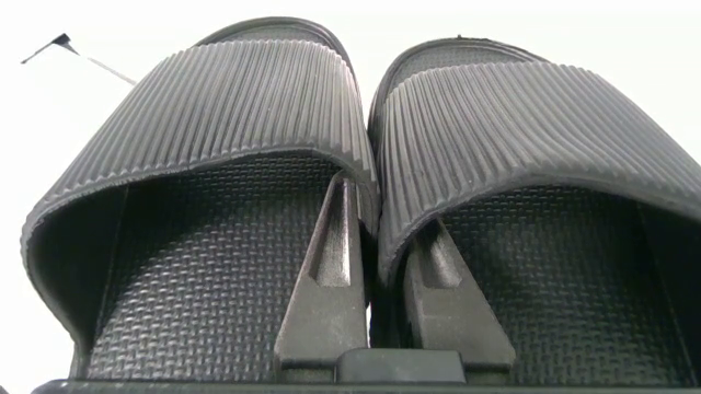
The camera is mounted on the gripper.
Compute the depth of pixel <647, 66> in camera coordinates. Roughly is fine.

13in

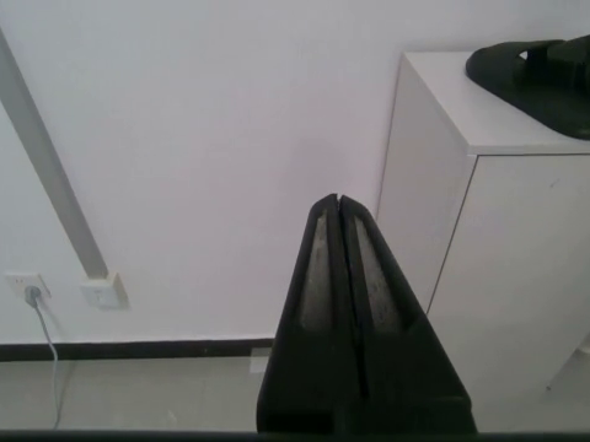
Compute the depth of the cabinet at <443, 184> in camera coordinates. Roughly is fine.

18in

